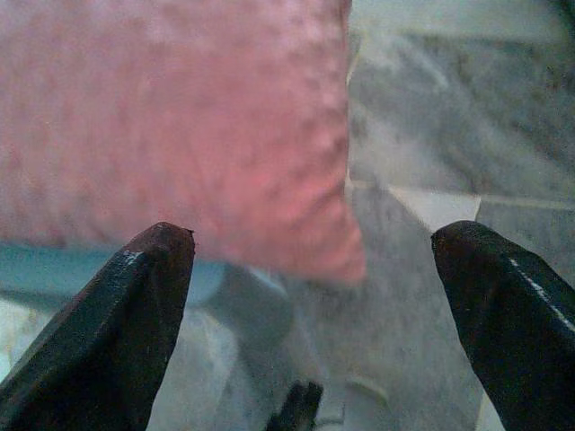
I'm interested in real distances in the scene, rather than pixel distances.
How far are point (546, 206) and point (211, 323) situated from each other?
0.526m

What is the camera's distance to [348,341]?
0.495m

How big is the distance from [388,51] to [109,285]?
0.709 meters

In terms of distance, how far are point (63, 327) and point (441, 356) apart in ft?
1.692

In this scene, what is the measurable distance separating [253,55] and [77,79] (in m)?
0.086

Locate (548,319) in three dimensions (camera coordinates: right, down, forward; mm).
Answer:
(43, 18, 60)

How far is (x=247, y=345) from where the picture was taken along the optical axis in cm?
50.9

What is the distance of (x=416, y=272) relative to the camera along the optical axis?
1.718 ft

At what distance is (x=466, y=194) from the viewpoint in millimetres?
564

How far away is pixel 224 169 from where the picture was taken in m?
0.167

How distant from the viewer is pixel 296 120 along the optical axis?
0.177 meters

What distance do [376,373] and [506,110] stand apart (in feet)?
1.546

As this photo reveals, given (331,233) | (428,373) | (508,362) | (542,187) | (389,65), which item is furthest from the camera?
(389,65)

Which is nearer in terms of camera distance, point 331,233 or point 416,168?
point 331,233

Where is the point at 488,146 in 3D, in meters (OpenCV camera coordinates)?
(0.321, -0.104, 0.589)

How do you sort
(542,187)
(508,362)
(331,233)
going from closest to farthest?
(508,362) → (331,233) → (542,187)

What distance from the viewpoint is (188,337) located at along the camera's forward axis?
52.6cm

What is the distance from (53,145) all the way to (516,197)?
59.6 cm

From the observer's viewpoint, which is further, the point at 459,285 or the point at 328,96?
the point at 328,96

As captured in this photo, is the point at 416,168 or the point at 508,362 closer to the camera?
the point at 508,362

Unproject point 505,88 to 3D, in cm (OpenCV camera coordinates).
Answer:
(37.0, -21.0, 62.6)

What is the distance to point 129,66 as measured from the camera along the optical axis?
176 millimetres

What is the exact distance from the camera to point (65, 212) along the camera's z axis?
17.3 centimetres
